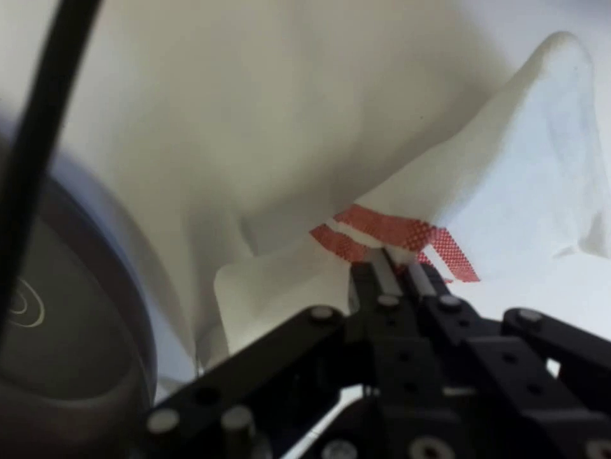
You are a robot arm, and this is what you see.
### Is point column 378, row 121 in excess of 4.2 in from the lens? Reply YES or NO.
YES

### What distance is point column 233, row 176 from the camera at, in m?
About 0.27 m

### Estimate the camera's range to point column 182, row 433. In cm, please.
About 8 cm

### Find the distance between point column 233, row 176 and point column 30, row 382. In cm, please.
About 29 cm

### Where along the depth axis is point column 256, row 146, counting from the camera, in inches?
About 10 in

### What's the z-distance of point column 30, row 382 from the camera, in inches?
About 16 in

